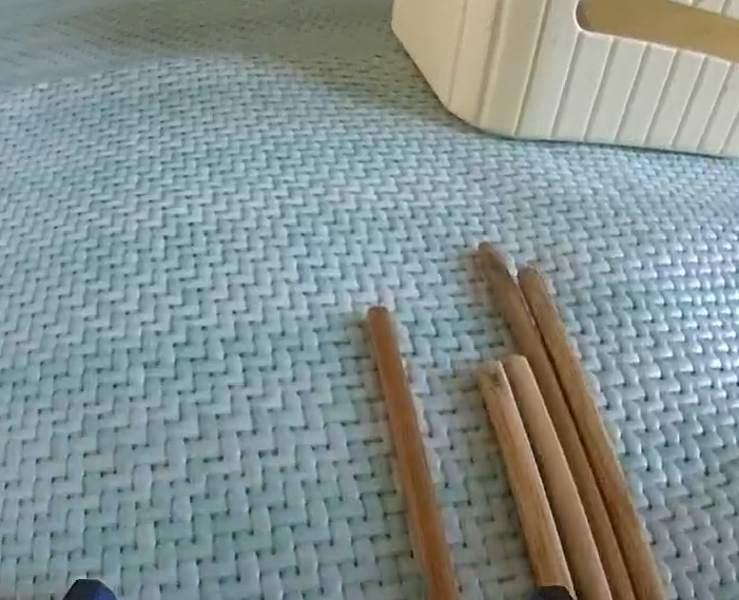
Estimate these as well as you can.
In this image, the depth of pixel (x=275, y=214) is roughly 19 centimetres.
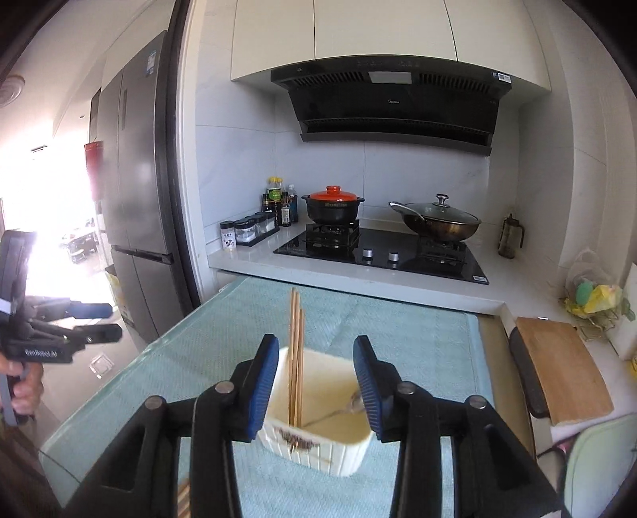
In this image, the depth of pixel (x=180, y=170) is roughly 69 centimetres.
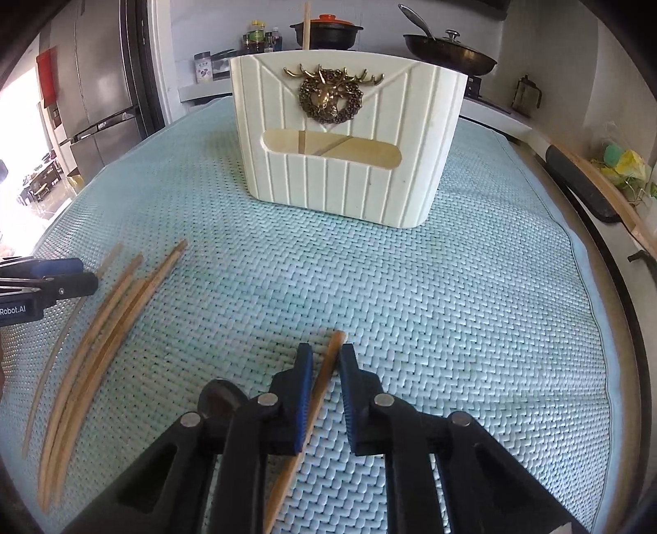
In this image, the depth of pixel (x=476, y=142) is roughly 35 centimetres.
